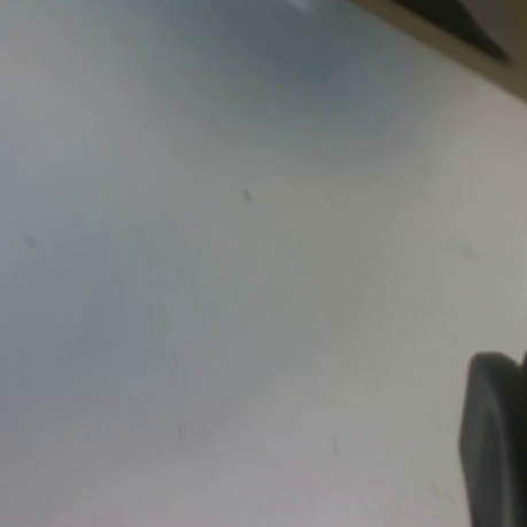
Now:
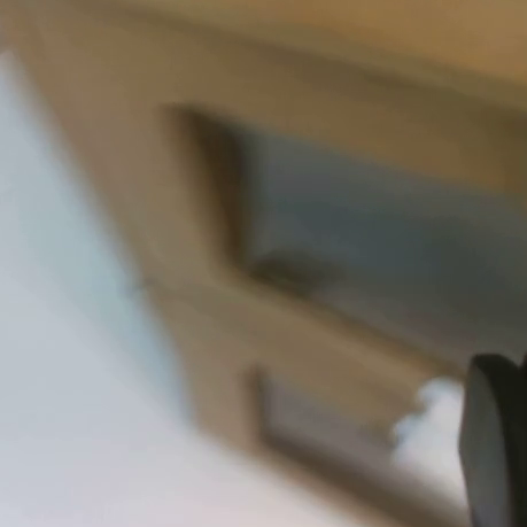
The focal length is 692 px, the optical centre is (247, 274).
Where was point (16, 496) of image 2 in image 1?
out of view
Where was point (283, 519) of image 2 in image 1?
out of view
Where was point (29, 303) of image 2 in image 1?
out of view
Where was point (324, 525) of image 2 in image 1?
out of view
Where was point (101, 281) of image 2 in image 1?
out of view
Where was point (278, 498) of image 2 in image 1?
out of view
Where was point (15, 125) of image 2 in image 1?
out of view
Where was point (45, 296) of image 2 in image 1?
out of view
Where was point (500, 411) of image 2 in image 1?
on the gripper
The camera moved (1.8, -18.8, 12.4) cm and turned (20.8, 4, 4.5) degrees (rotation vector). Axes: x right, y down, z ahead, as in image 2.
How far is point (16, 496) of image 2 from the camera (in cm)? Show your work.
In image 1: out of view, so can't triangulate
Depth ~ 41.1 cm
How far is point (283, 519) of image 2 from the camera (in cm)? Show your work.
In image 1: out of view, so can't triangulate
Depth ~ 37.7 cm
